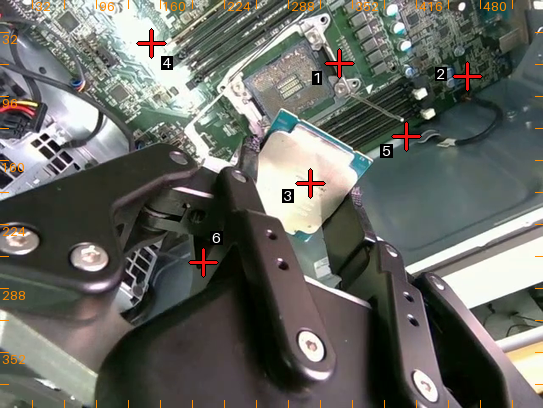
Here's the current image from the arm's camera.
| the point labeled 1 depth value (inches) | 11 |
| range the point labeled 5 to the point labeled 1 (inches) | 4 |
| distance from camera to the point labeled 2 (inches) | 11 |
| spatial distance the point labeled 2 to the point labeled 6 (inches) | 11 |
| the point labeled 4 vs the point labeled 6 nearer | point labeled 6 |
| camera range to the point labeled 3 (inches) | 6 |
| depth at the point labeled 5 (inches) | 12 |
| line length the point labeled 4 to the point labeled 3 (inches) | 8 |
